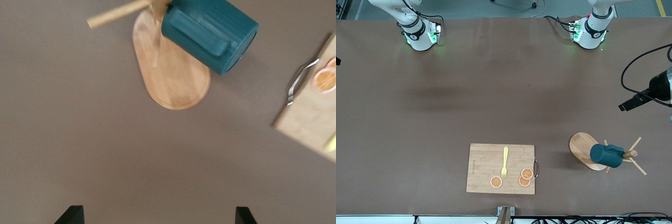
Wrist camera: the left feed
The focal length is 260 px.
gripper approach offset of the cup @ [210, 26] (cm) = 12
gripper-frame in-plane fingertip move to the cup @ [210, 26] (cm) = right by 5 and up by 16
